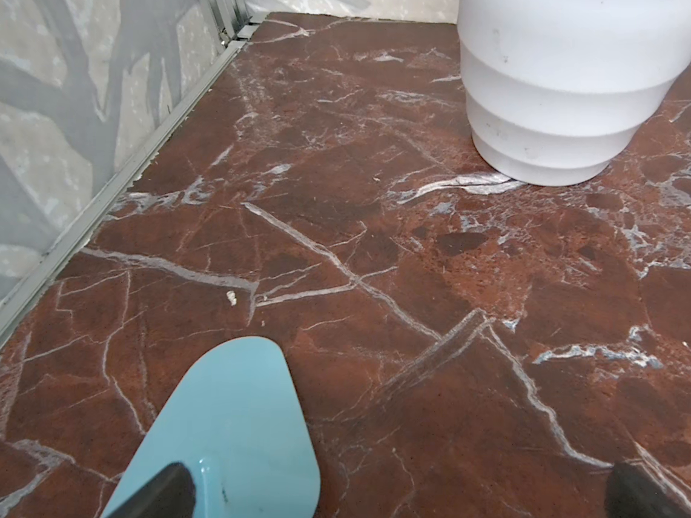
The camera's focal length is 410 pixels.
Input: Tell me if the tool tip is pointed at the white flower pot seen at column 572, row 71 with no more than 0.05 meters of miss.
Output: No
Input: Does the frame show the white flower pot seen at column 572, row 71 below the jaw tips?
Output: No
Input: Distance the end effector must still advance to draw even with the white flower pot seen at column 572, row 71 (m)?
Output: 0.126 meters
